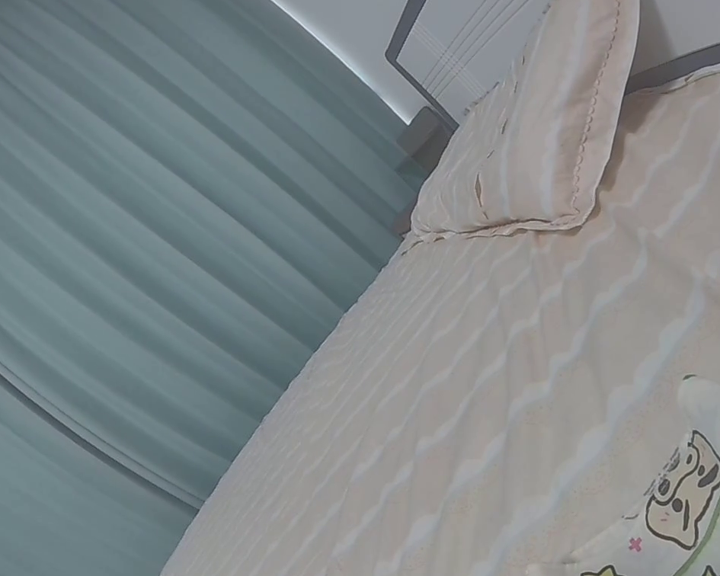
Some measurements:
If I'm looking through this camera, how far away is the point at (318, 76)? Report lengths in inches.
Somewhere near 61.5 inches.
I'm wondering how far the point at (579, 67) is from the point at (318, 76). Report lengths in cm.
The distance is about 130.3 centimetres.
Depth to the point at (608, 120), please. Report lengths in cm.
Depth: 44.1 centimetres.
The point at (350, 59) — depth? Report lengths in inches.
60.1 inches or so.
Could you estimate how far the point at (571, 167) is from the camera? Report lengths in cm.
44.1 centimetres or so.
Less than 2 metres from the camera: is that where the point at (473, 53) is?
yes
